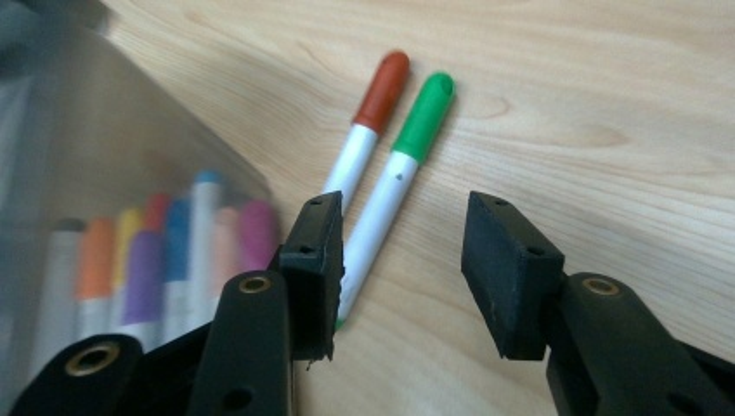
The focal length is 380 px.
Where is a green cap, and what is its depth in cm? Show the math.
Location: (415, 141)
Endpoints: (413, 109), (441, 123)
Apparent span = √((441 - 413)² + (123 - 109)²) = 31 px
Actual span ≈ 1.5 cm
Depth = focal length × actual span / apparent span = 380 × 1.5 / 31 = 18.4 cm
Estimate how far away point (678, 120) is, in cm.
15.5
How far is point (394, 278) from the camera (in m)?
0.177
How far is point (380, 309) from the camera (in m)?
0.175
